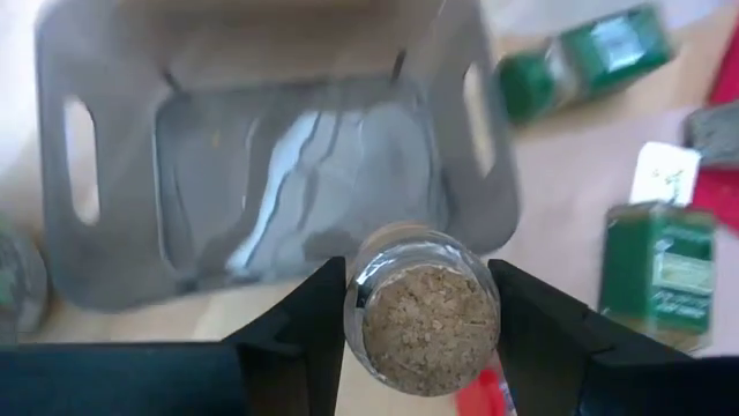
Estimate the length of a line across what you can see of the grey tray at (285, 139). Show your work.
True size ≈ 20.4 cm
Edges: (43, 158), (506, 134)
Size in the image = sqrt((506 - 43)^2 + (158 - 134)^2) = 464 px
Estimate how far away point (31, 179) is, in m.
0.22
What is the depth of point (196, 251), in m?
0.23
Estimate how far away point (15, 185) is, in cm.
22.0
